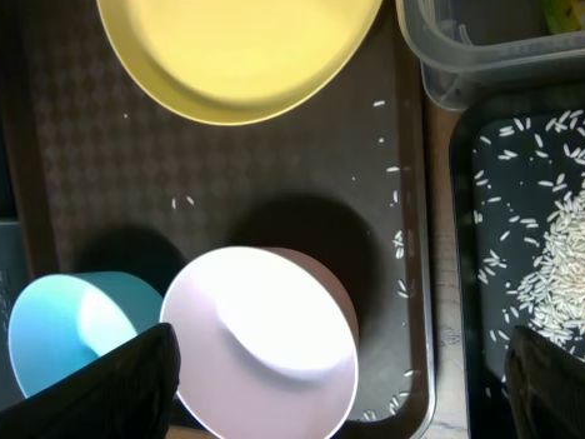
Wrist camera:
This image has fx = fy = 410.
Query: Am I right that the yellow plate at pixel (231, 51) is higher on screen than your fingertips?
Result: yes
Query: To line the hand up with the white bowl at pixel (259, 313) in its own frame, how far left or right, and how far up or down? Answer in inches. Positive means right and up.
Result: [-2.0, -3.9]
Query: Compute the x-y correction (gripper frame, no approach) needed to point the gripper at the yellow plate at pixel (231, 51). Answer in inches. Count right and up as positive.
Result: [-2.5, 2.3]
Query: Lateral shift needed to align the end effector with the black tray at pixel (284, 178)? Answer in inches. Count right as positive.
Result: -1.3
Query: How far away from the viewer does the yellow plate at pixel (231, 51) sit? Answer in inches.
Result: 9.6
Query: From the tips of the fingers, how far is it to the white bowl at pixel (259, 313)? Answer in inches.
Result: 7.0
